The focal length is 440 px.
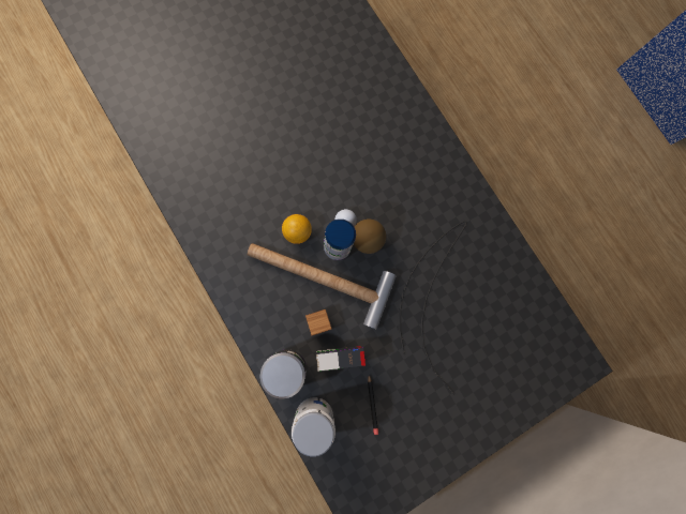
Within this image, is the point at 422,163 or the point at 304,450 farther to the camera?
the point at 422,163

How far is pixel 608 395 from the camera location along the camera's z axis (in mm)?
1499

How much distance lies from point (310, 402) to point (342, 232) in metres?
0.304

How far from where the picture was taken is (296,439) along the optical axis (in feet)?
2.235

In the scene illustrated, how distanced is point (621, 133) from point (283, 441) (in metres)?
1.639

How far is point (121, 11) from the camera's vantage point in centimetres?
92.6

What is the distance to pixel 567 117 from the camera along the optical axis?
5.403ft

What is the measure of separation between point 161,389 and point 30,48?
4.243 feet

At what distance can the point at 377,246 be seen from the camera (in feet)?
2.712

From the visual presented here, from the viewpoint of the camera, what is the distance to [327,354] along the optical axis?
76.9 centimetres

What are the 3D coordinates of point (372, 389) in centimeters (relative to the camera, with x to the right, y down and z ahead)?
(5.6, 24.9, 83.1)

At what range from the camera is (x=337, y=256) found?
2.689ft

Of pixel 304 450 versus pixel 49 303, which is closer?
pixel 304 450

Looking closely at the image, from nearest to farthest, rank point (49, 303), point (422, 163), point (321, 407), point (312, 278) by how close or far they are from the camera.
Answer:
point (321, 407) < point (312, 278) < point (422, 163) < point (49, 303)

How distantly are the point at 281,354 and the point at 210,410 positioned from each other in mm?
832

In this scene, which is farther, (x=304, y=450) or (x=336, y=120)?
(x=336, y=120)

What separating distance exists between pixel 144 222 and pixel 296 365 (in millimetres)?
1023

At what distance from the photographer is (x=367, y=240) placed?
2.678 ft

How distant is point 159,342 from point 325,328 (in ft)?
2.839

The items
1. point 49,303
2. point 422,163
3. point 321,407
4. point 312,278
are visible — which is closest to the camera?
point 321,407

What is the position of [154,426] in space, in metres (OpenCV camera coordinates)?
(-0.599, 0.541, 1.406)

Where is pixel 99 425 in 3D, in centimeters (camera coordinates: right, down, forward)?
(-77.2, 53.5, 139.8)

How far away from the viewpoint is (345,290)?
0.841 metres
